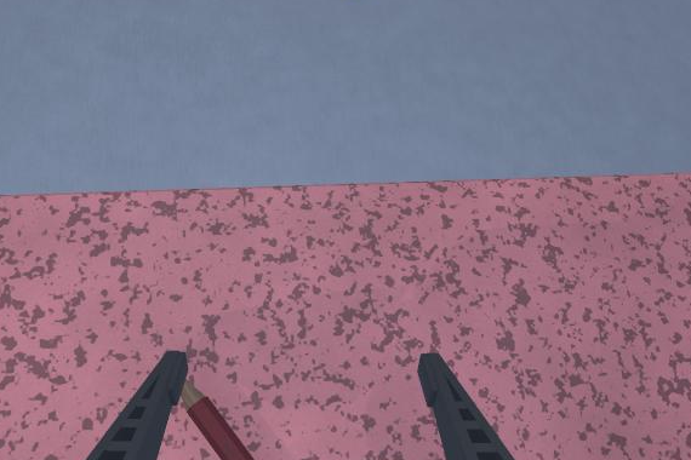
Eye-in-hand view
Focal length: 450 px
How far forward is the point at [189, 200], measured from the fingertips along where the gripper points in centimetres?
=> 5.3 centimeters
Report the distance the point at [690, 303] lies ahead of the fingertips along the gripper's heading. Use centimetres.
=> 4.0 centimeters
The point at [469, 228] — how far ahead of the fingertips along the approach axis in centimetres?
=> 5.6 centimeters
